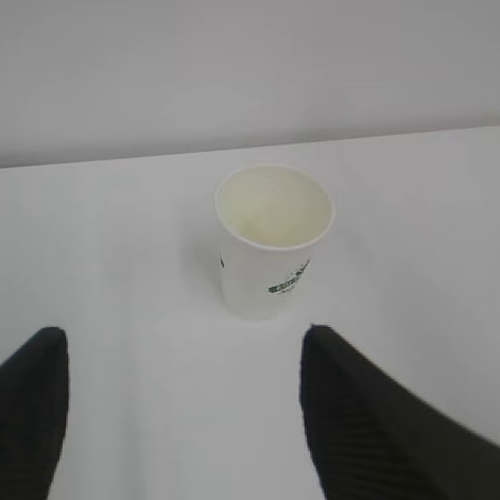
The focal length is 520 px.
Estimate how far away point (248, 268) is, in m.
0.38
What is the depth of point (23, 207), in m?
0.53
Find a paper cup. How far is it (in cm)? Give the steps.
Position in the image: (275, 212)
Edge pixels: (270, 166), (282, 309)
Span in pixels = sqrt((282 - 270)^2 + (309 - 166)^2) = 144 px
Real span: about 12.0 cm
Distance = focal length * real span / span in pixels = 520 * 12.0 / 144 = 43.3 cm
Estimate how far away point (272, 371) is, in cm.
41.5
